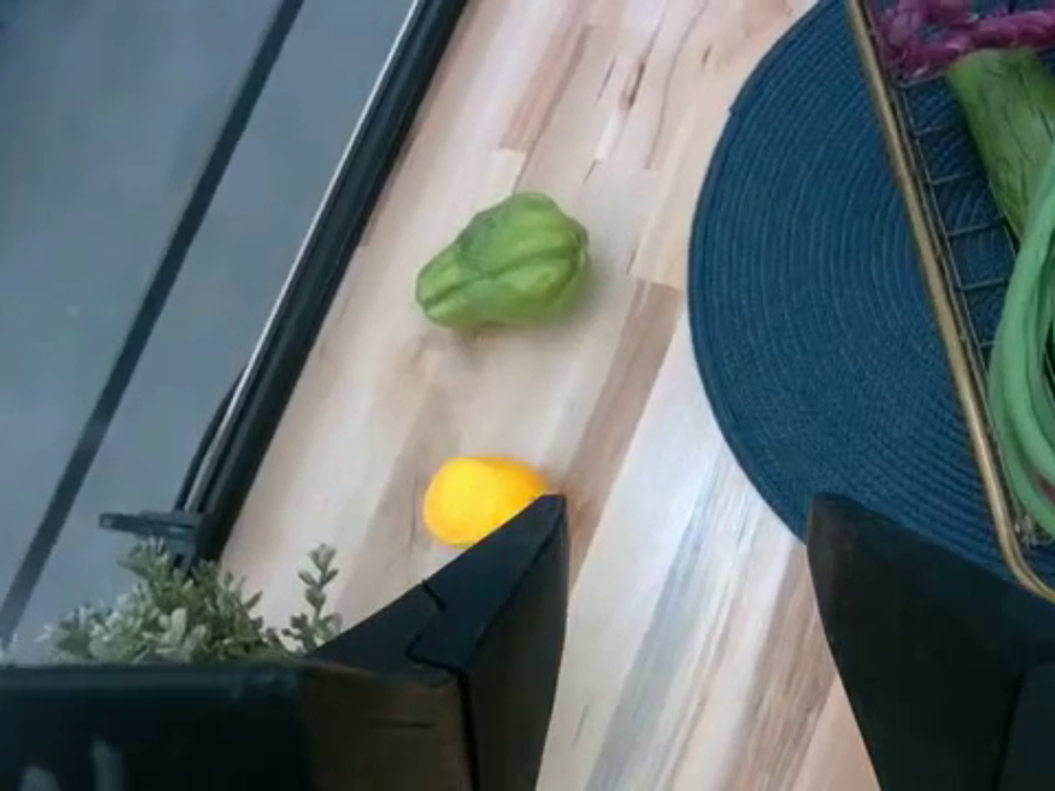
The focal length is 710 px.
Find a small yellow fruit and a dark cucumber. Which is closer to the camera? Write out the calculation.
Small yellow fruit: pixel (480, 495), depth ≈ 34.7 cm
Dark cucumber: pixel (1018, 132), depth ≈ 30.7 cm
Comparison: 30.7 < 34.7
Closer to the camera: dark cucumber
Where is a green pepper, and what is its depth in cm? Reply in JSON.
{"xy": [500, 260], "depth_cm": 36.0}
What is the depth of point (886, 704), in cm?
8.2
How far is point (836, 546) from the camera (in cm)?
9.5
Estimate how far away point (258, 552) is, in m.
0.439
